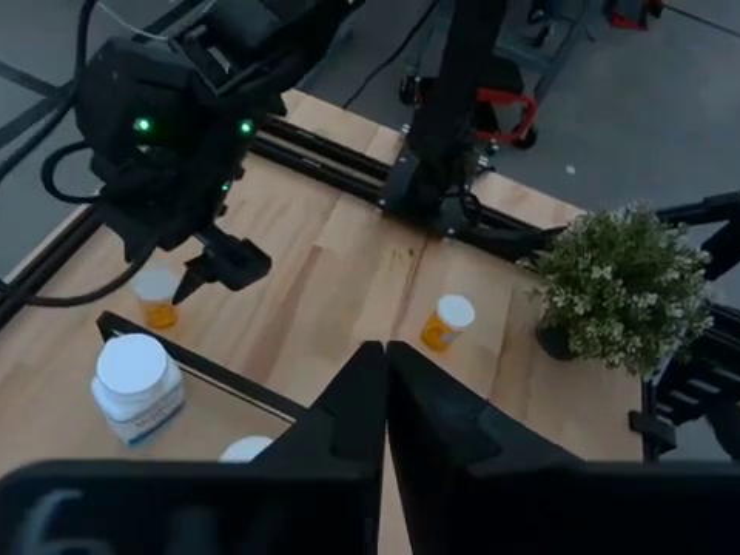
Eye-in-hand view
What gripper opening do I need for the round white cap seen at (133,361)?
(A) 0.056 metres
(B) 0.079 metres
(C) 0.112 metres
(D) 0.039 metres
D
